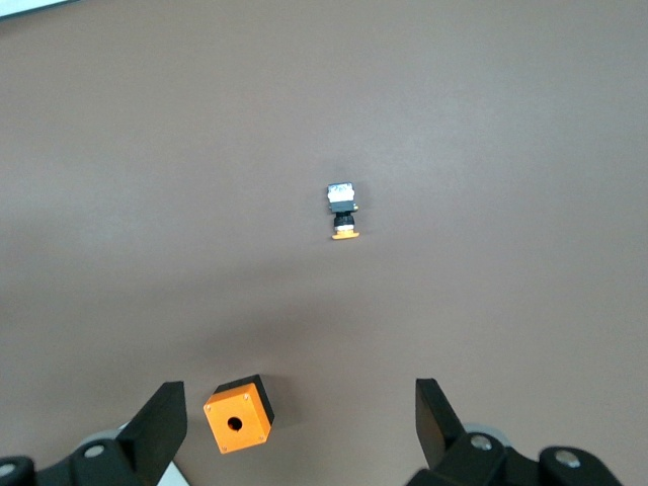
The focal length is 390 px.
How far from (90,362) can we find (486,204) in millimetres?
655

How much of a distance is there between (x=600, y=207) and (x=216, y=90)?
56.5 centimetres

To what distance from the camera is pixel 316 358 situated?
0.59m

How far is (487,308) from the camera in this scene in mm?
568

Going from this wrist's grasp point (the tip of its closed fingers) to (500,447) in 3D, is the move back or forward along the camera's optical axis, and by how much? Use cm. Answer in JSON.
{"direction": "back", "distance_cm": 6.0}

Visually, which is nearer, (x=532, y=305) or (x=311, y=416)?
(x=532, y=305)

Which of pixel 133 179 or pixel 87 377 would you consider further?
pixel 87 377

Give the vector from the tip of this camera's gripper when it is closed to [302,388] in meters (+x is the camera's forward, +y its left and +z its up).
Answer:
(0.438, 0.027, -0.162)

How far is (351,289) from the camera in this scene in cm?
57.9

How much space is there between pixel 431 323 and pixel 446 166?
228 millimetres

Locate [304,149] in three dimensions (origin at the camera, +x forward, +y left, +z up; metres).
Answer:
(0.560, 0.032, 0.136)

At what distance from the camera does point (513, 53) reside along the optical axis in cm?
52.4

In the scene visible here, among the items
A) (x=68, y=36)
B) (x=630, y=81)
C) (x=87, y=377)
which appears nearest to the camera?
(x=630, y=81)

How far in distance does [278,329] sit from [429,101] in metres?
0.39

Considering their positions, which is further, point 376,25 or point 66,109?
point 66,109

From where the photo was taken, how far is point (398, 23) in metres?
0.53

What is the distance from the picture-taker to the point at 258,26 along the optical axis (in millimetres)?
544

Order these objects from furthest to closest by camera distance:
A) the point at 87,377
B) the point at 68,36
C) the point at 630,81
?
the point at 87,377 → the point at 68,36 → the point at 630,81

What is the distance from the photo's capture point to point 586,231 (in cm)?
54.5

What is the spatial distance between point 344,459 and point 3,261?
0.62 metres

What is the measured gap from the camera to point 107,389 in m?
0.62

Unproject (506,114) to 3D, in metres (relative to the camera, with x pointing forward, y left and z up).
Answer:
(0.534, -0.247, 0.178)

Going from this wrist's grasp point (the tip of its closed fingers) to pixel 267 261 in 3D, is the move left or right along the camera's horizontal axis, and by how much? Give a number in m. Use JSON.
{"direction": "left", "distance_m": 0.076}

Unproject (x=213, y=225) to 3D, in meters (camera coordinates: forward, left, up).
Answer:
(0.582, 0.168, 0.029)

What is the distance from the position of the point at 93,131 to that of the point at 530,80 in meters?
0.63

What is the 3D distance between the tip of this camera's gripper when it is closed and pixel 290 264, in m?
0.42

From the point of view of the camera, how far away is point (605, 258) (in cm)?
54.7
